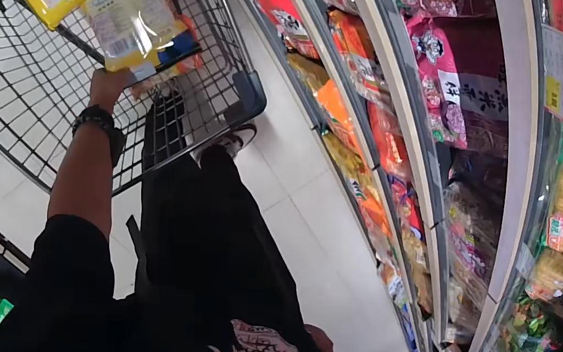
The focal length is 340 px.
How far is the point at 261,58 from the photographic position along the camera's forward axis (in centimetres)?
116.4

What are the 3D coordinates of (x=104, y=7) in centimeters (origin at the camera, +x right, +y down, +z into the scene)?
(-32.7, -31.4, 51.5)

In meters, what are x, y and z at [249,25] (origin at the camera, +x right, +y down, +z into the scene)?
(-0.095, -0.495, 1.037)

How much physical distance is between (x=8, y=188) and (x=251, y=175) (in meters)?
1.194

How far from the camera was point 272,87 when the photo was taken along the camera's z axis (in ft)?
4.157

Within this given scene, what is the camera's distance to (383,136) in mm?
850

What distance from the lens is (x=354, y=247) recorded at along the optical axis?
2.007 metres

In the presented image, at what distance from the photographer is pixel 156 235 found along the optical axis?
1.685 ft

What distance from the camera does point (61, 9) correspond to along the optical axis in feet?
1.608

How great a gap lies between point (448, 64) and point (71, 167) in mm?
510

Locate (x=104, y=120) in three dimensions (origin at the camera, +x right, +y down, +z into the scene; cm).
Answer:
(-25.0, -7.5, 42.9)

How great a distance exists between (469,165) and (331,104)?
16.02 inches

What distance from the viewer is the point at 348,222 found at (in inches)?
72.57

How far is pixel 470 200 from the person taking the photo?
666 mm

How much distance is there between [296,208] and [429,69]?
3.722ft

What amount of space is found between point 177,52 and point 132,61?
0.089 meters

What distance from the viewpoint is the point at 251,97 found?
1.519 ft

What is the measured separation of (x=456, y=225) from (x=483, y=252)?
0.102m
